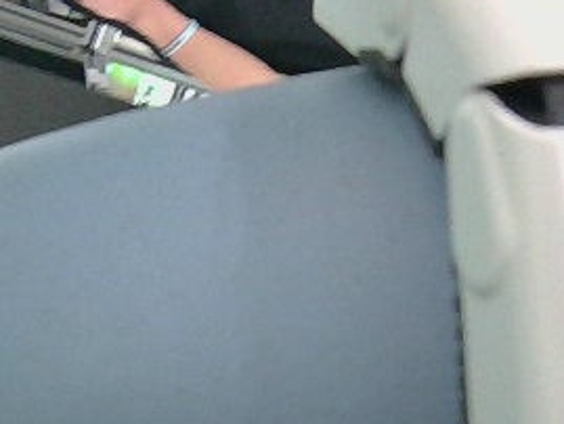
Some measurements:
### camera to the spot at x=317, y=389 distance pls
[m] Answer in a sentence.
It's 0.106 m away.

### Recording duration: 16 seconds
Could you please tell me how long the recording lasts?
The recording lasts 16 seconds.

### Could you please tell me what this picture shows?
The picture shows a large blue-grey surface with pale, rounded parts on the right and a person's arm wearing a light-coloured band at the top, near some grey equipment with a bright green patch.

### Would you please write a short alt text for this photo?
A blurry close-up of a blue-grey surface beside pale plastic-looking parts, with a person's forearm behind it.

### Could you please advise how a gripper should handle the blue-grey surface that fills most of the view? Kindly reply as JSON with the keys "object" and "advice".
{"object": "blue-grey surface", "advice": "Touch it gently and avoid dragging anything sharp across it, and keep clear of the person's arm behind it."}

